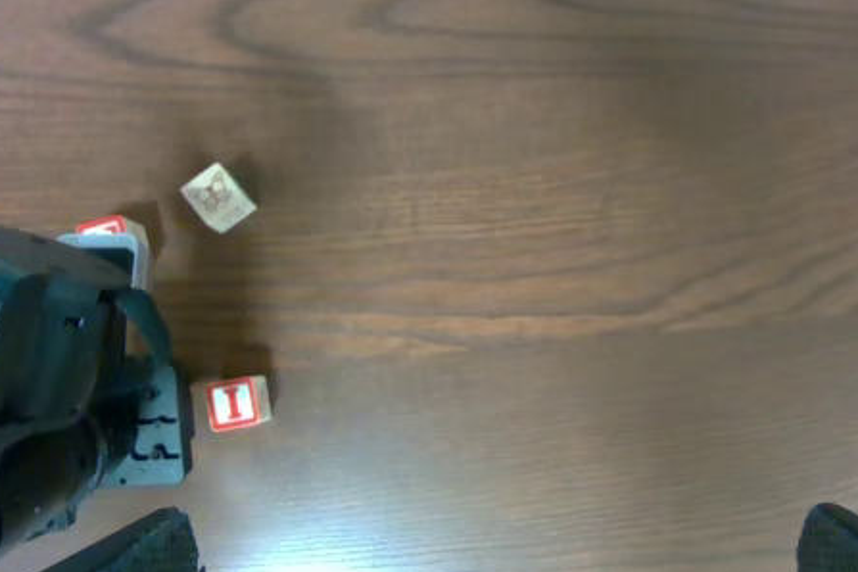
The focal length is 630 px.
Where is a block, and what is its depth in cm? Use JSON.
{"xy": [219, 202], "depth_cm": 40.0}
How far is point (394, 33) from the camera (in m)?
0.446
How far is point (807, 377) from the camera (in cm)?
45.1
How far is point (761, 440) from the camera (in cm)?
44.5
